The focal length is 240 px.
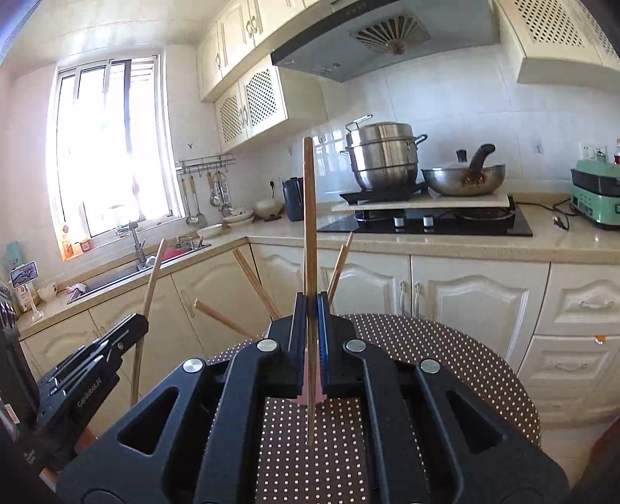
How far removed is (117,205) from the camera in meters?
1.00

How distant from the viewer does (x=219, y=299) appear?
1071mm

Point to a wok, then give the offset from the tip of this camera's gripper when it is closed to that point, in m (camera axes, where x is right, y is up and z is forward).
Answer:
(463,178), offset (0.446, 0.213, 0.460)

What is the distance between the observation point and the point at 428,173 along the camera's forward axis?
2.342 feet

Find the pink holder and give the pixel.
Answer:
(319, 392)

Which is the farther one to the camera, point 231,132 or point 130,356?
point 231,132

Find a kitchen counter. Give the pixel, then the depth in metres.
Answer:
(465, 244), 0.506 metres

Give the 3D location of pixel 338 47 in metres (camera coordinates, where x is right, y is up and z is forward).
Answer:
(0.112, 0.793, 0.754)

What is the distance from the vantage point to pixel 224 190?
1.66 metres

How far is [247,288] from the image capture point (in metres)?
1.19

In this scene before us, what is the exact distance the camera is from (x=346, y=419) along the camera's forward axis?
25.2 centimetres

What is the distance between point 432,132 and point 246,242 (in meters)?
1.07

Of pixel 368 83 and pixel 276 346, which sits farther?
pixel 368 83

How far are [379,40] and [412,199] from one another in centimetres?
69.1

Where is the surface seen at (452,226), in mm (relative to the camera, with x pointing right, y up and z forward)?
(436, 36, 656)

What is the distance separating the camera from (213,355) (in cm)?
103.5

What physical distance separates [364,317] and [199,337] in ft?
2.89

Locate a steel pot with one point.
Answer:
[384, 155]

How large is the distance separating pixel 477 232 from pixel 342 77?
3.467 feet

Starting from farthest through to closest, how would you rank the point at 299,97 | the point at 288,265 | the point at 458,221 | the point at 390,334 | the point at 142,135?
the point at 142,135 > the point at 299,97 > the point at 288,265 > the point at 458,221 > the point at 390,334

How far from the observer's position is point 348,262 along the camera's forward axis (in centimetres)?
79.8
